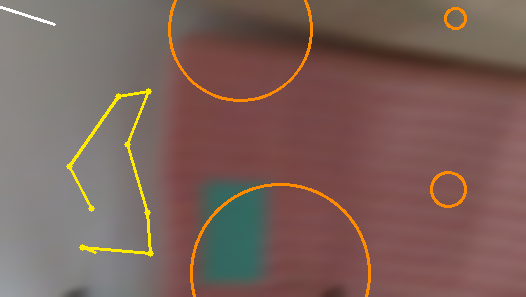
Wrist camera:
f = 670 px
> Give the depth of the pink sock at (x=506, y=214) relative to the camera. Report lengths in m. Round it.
Approximately 0.13 m
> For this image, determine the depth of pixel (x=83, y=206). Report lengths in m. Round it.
Approximately 0.15 m
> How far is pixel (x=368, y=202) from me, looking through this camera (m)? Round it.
Approximately 0.13 m
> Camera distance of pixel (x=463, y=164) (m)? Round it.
Approximately 0.13 m
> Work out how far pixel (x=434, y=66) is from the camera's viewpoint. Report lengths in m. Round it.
Approximately 0.13 m
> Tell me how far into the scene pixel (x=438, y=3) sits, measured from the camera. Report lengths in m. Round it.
Approximately 0.10 m
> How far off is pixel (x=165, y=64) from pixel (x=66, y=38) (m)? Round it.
Approximately 0.02 m
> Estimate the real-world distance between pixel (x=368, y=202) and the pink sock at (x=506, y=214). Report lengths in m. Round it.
Approximately 0.03 m
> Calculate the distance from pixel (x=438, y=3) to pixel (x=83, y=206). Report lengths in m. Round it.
Approximately 0.08 m
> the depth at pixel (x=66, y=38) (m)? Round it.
Approximately 0.14 m
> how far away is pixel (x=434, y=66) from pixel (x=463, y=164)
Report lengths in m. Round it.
Approximately 0.02 m
